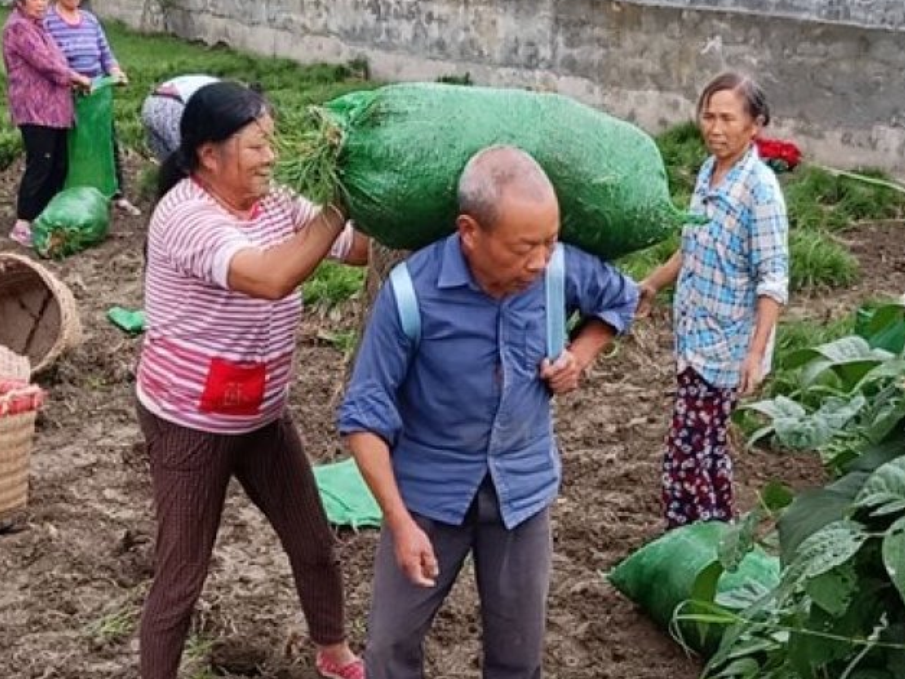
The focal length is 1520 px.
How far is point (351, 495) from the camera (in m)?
5.199
